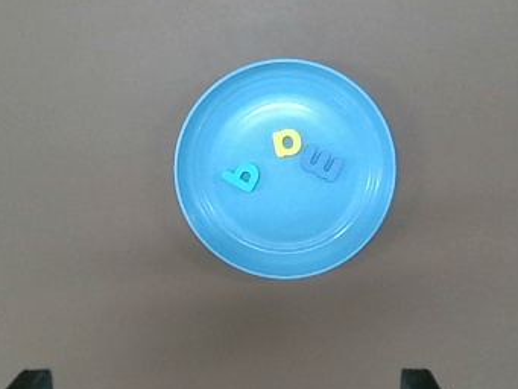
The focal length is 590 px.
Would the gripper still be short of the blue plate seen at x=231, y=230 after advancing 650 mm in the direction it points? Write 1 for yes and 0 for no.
0

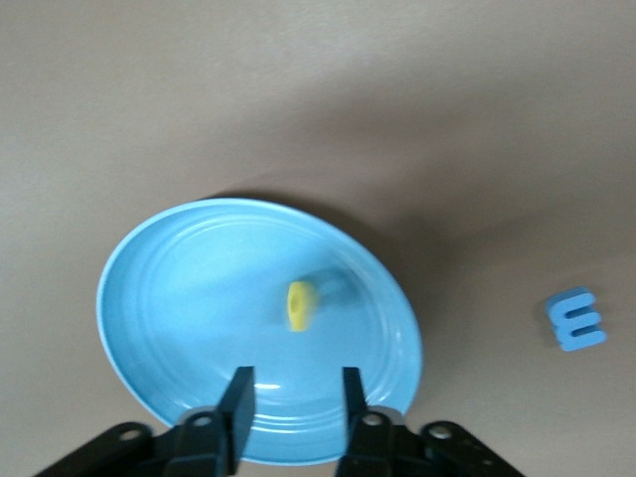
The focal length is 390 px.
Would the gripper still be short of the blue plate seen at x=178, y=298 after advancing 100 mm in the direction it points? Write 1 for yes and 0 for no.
0

